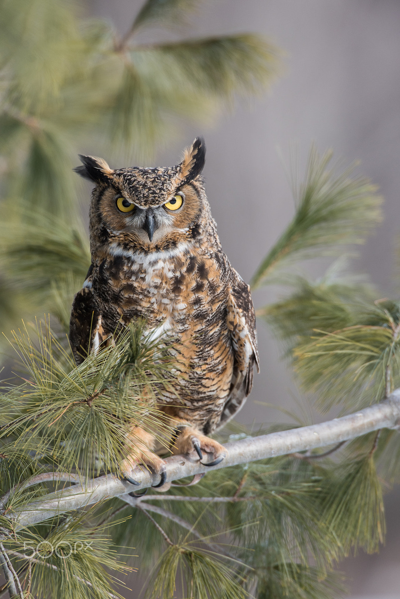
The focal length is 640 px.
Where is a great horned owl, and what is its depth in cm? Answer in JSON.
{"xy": [170, 296], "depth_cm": 87.9}
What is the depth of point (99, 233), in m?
0.887
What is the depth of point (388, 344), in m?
0.932
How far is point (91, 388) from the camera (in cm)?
68.5
